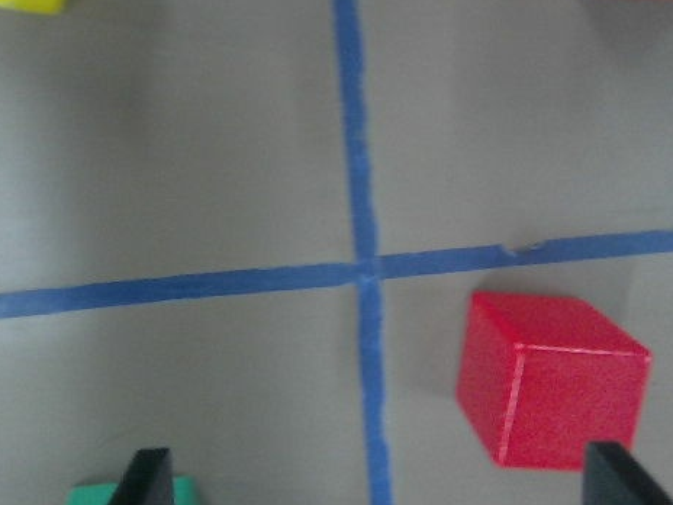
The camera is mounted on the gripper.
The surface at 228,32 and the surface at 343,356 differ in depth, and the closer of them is the surface at 228,32.
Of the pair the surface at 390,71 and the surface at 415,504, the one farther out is the surface at 415,504.
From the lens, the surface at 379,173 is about 28 centimeters away.
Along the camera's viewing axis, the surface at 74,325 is 29 centimeters out.
